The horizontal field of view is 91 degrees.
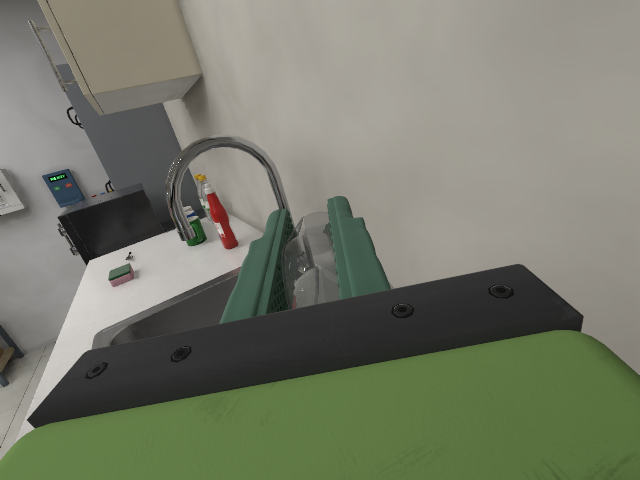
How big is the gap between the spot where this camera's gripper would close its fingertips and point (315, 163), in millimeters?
441

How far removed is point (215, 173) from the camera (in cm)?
143.7

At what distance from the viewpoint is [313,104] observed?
1.739 feet

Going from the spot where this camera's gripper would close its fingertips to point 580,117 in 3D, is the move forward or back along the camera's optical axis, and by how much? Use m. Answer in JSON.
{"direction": "forward", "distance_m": 0.049}

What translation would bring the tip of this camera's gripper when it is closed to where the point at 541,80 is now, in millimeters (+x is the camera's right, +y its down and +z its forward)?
(177, -113, 60)

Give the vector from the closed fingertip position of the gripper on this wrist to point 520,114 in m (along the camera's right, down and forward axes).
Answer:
(0.174, -0.096, 0.082)

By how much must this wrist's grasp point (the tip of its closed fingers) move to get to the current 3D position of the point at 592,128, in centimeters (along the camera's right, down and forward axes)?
(20.4, -7.1, 4.6)

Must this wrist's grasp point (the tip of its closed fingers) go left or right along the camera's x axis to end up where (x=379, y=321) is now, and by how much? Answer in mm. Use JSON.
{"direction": "right", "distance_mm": 17}

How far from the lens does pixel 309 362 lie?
0.061 meters

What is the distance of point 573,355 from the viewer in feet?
0.161

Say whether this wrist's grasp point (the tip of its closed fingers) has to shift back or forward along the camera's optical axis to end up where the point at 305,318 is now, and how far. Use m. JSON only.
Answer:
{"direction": "back", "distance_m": 0.112}

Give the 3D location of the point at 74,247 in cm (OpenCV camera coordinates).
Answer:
(-112.5, 3.4, 144.9)

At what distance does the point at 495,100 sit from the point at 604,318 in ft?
0.700

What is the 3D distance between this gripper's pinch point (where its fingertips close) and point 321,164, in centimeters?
42.2

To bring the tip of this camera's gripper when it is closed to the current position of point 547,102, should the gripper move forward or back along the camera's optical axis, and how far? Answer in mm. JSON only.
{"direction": "forward", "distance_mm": 63}

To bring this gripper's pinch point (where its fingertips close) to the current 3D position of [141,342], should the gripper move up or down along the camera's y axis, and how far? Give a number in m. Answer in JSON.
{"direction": "down", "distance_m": 0.036}

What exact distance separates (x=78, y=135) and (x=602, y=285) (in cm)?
324.0

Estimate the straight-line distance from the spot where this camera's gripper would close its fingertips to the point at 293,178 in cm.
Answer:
55.4

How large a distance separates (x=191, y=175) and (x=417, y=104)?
6.652ft

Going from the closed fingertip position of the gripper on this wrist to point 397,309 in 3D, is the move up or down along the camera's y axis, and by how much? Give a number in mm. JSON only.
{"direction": "down", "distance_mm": 26}
